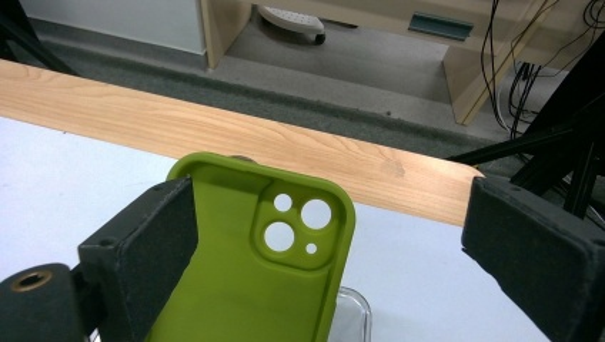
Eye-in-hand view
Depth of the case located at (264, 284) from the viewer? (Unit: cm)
13.1 cm from the camera.
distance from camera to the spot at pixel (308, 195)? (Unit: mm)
About 131 mm.
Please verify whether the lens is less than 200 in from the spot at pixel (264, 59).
Yep.
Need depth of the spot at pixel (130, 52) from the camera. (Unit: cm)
Roughly 143.1 cm.
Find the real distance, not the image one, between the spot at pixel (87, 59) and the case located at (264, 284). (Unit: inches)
~66.5 in
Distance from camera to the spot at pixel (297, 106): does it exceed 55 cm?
Yep.
